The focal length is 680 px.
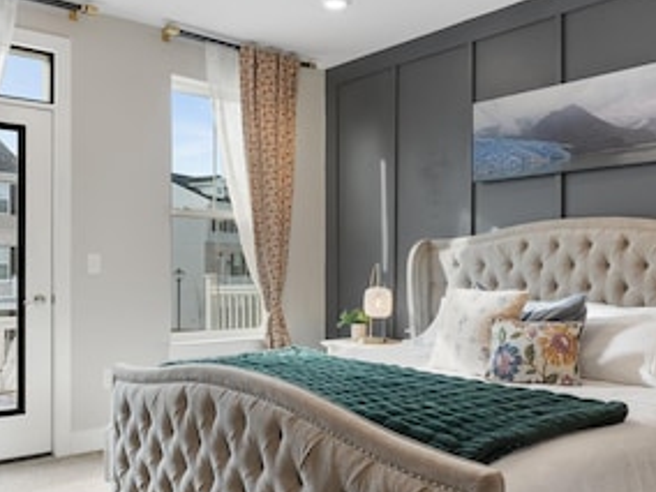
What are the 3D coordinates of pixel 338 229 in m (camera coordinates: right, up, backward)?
(0.08, 0.12, -5.39)

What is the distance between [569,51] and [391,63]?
4.69ft

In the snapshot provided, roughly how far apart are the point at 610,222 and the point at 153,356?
2.94 m

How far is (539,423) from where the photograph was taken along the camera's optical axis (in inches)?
71.9

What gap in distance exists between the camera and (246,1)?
4.10 meters

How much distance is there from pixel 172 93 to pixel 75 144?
0.81m

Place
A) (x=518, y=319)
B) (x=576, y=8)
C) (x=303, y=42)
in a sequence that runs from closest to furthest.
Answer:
(x=518, y=319) < (x=576, y=8) < (x=303, y=42)

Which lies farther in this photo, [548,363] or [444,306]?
[444,306]

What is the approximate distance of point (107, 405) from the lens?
4.23 meters

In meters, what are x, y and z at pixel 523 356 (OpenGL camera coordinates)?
(0.83, -0.47, -2.84)

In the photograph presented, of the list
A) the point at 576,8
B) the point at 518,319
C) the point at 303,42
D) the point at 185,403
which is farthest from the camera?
the point at 303,42

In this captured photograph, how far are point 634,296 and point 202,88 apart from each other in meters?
3.15

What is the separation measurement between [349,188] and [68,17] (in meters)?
2.28

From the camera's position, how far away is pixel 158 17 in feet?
14.3

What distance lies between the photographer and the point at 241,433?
7.13ft

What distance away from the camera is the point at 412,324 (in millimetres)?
4476

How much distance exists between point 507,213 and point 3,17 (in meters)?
3.13

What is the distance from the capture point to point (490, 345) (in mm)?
3072

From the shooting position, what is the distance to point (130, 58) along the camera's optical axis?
4.42 metres

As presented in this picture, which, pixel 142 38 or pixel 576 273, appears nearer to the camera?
pixel 576 273

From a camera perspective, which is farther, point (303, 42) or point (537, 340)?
point (303, 42)

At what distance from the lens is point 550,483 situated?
162 cm

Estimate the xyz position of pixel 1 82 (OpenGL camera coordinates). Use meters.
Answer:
(-1.88, 0.93, -3.92)
